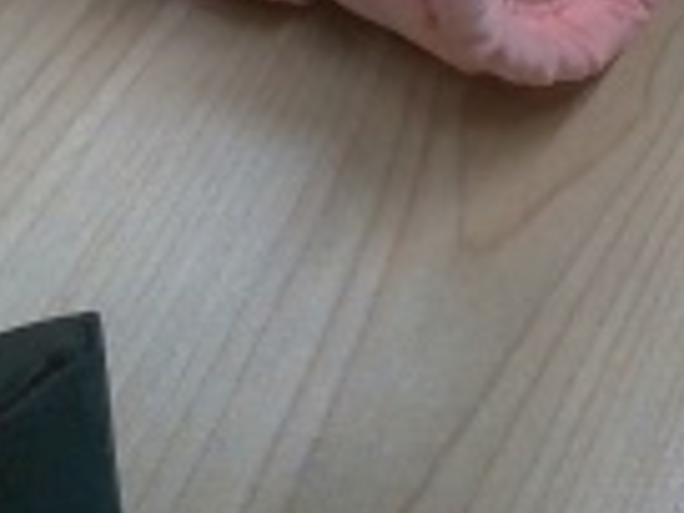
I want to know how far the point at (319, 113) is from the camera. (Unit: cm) 14.8 centimetres
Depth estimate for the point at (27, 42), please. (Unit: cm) 15.7 centimetres
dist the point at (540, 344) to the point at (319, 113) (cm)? 4.4 centimetres
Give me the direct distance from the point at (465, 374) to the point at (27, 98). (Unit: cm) 7.0 centimetres
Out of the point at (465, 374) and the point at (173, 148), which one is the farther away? the point at (173, 148)
